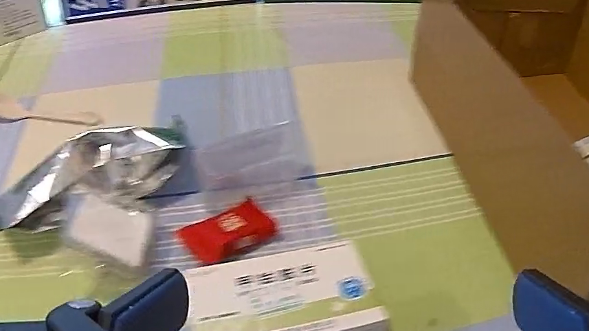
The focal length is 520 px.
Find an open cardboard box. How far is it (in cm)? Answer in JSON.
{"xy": [506, 139], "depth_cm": 35.0}
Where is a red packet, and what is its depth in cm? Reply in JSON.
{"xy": [228, 229], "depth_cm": 36.0}
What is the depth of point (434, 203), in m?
0.421
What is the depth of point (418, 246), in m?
0.385
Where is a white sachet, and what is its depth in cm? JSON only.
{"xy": [111, 232], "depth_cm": 32.3}
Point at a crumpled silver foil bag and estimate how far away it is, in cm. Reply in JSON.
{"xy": [87, 174], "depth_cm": 35.9}
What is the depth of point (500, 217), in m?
0.373
